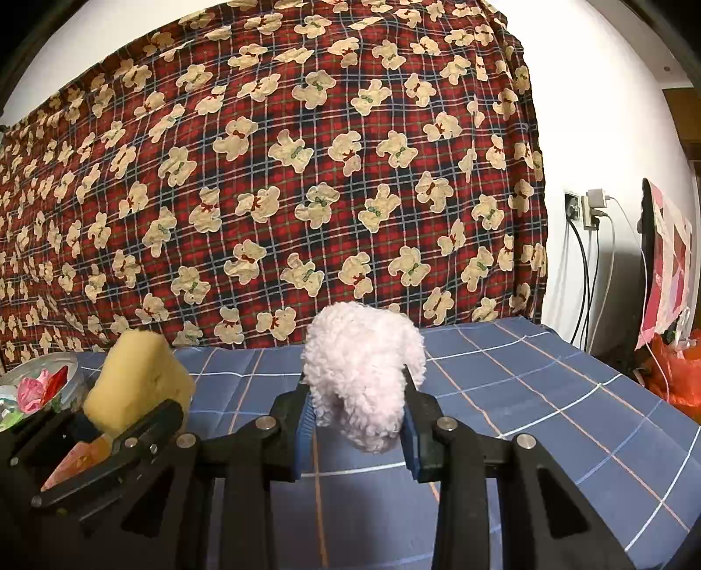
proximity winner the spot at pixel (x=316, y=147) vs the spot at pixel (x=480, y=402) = spot at pixel (x=480, y=402)
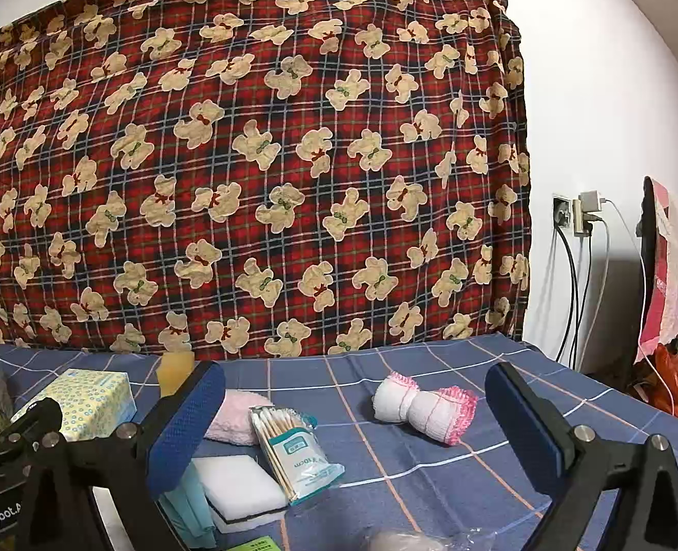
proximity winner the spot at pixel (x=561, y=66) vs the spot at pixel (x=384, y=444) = spot at pixel (x=384, y=444)
